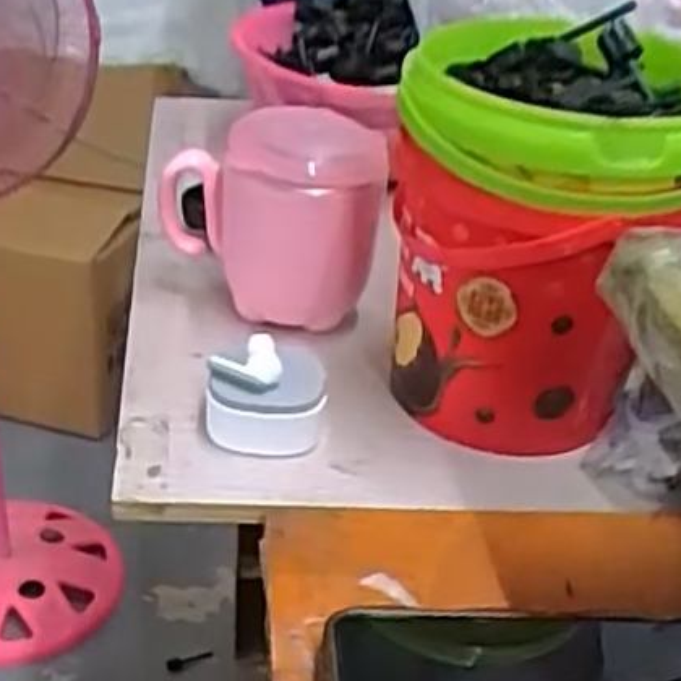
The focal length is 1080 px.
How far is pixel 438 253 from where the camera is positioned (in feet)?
1.51

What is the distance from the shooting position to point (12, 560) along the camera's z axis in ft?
4.40

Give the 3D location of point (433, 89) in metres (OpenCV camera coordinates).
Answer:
(0.035, -0.096, 0.450)

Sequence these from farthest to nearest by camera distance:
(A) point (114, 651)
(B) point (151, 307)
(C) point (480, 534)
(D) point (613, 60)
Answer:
(A) point (114, 651) > (B) point (151, 307) > (D) point (613, 60) > (C) point (480, 534)

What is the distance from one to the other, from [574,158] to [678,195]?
0.161 feet

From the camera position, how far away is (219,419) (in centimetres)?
47.2

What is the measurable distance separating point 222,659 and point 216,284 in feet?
2.68

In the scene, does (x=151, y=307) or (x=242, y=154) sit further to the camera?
(x=151, y=307)

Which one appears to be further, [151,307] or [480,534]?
[151,307]

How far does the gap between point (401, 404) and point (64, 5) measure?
1.978 ft

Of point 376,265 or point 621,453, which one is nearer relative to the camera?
point 621,453

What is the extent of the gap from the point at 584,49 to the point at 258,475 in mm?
221

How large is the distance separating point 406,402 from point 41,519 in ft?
3.34

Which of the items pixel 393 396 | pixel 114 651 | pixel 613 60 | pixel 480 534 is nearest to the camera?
pixel 480 534

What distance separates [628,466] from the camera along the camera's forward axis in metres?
0.49

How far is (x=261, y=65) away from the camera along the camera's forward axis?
27.38 inches

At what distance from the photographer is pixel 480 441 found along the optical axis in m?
0.49

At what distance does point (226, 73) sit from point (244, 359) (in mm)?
1067

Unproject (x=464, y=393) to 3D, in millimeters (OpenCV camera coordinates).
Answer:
(54, 24, 479)

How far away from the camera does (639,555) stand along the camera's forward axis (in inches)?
16.66

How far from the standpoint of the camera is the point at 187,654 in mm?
1300

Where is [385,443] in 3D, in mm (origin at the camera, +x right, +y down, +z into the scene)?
(20, 48, 498)

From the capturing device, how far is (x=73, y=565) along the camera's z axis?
136.2 centimetres
